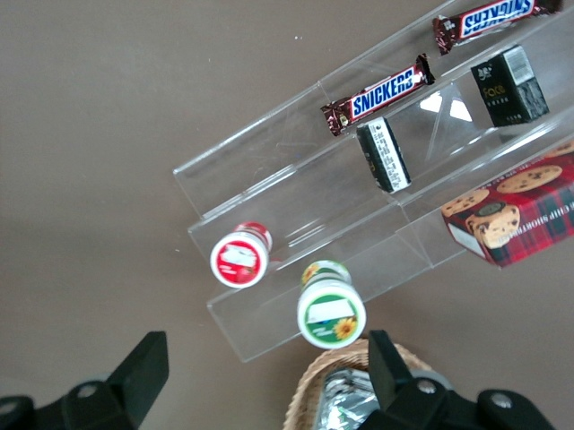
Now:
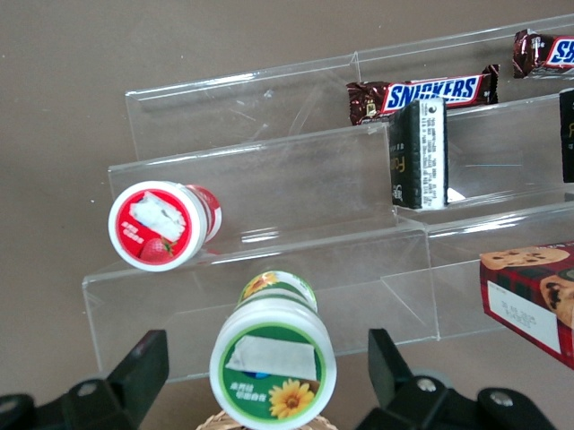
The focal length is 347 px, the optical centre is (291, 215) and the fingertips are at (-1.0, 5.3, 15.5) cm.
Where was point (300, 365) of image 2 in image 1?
[343, 310]
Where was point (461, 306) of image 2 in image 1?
[442, 240]
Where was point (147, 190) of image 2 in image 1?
[227, 243]
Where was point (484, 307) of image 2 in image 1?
[453, 239]
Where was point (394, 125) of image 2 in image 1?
[360, 139]
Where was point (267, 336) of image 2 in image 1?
[322, 302]
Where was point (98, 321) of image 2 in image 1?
[225, 325]
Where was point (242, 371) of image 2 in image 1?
[316, 322]
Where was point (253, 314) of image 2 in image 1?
[311, 293]
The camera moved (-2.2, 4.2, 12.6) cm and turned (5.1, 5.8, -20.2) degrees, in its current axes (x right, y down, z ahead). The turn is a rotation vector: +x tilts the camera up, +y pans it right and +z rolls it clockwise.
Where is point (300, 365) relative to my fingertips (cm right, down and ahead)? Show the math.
Match in image 1: (343, 310)
Lens distortion: small
With the camera's turn undone = (343, 310) rotated by (-5.1, -5.8, 20.2) degrees = (267, 349)
Disparity in x = 267 - 300 = -33 px
Pixels from centre = 267 - 291 = -24 px
Depth = (focal length * move right - pixels from centre * move ahead) / disparity = (347 * (-2.2) - (-24) * 12.6) / (-33) = (-763.4 - (-302.4)) / (-33) = -461 / (-33) = 14.0 cm
Right of the camera = (x - centre x) * depth / focal length = (300 - 291) * 14.0 / 347 = 0.4 cm
Down from the camera = (y - centre y) * depth / focal length = (365 - 215) * 14.0 / 347 = 6.1 cm
From the fingertips = (right, down, depth) - fingertips = (0.4, 6.1, 14.0) - (-1.0, 5.3, 15.5) = (1.4, 0.8, -1.5) cm
Would closing now pinch that exact spot? yes
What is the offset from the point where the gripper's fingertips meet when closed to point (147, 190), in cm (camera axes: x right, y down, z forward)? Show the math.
Match in image 1: (227, 243)
Lens distortion: small
With the camera's turn undone = (227, 243) rotated by (-5.1, -5.8, 20.2) degrees = (178, 244)
Disparity in y = 244 - 190 = 54 px
Pixels from centre = 244 - 215 = 29 px
Depth = (focal length * move down - pixels from centre * move ahead) / disparity = (347 * 4.2 - 29 * 12.6) / 54 = (1457.4 - 365.4) / 54 = 1092 / 54 = 20.2 cm
Right of the camera = (x - centre x) * depth / focal length = (147 - 291) * 20.2 / 347 = -8.4 cm
Down from the camera = (y - centre y) * depth / focal length = (190 - 215) * 20.2 / 347 = -1.5 cm
From the fingertips = (right, down, depth) - fingertips = (-8.4, -1.5, 20.2) - (-1.0, 5.3, 15.5) = (-7.4, -6.8, 4.7) cm
Would closing now pinch that exact spot? no
